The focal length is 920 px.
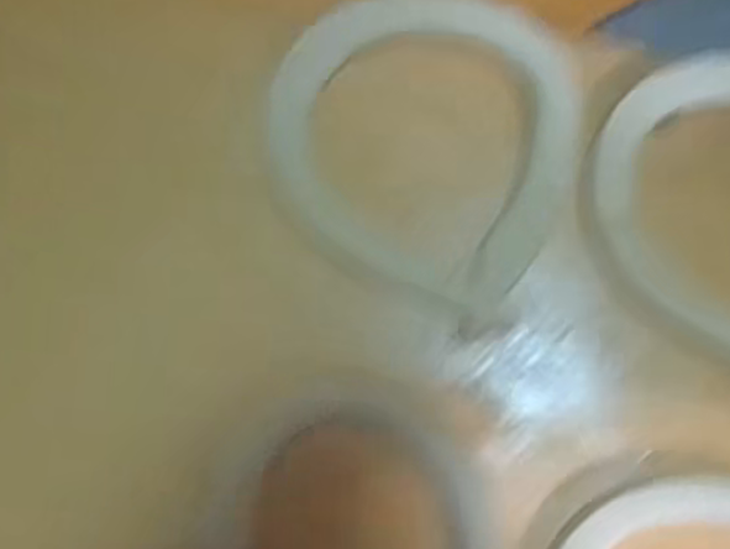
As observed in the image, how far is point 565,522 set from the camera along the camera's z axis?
43.7 cm

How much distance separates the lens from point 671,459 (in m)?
0.444

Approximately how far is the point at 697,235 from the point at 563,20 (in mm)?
150

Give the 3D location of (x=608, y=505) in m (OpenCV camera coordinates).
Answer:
(0.120, 0.113, 0.440)

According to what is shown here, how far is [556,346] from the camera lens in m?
0.449

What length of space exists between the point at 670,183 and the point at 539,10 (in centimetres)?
13.4

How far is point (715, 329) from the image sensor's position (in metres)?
0.450

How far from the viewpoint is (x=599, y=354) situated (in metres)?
0.449

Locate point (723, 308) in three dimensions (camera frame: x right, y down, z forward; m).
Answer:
(0.181, 0.017, 0.451)

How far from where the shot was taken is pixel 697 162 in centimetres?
45.1

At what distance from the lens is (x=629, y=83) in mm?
469

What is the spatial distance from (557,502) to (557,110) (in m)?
0.194

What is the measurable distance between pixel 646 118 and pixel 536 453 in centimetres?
17.5

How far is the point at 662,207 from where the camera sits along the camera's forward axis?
0.452 metres

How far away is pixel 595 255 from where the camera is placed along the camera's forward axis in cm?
45.3

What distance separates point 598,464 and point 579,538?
3.7 cm

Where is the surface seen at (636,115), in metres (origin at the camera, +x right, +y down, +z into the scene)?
(0.136, -0.080, 0.453)
